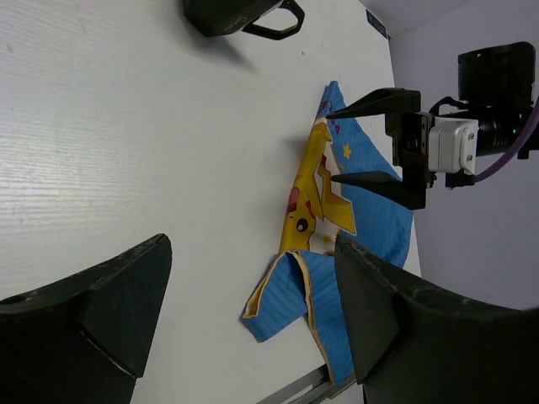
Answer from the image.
- Going 8.7 inches along the direction the fingers point: short of the dark mug still? Return a boolean.
= True
- Find the left/right offset of the dark mug relative to the tips of the gripper. (Unit: inches)
= left by 1.8
